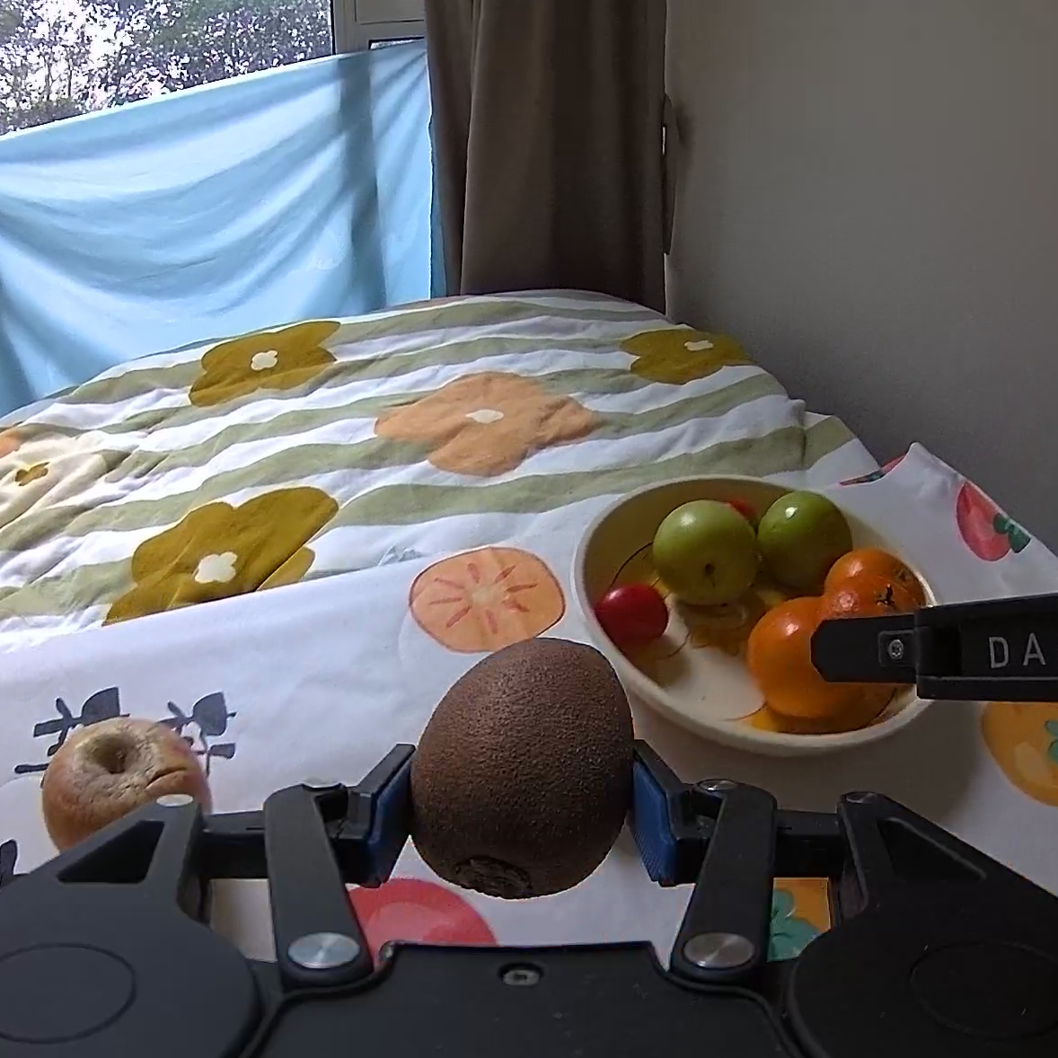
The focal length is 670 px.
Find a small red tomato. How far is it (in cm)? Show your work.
Position in the image: (634, 610)
Edges: (618, 586), (647, 643)
Size in pixels = sqrt((647 - 618)^2 + (643 - 586)^2) = 64 px
Real size: about 3.1 cm
Distance = focal length * real size / size in pixels = 670 * 3.1 / 64 = 32.5 cm
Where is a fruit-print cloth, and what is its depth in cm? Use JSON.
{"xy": [286, 687], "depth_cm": 32.2}
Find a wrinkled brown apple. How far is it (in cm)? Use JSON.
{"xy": [110, 768], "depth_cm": 21.6}
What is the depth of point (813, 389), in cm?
111.3
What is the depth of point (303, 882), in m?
0.076
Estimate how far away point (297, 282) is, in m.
1.388
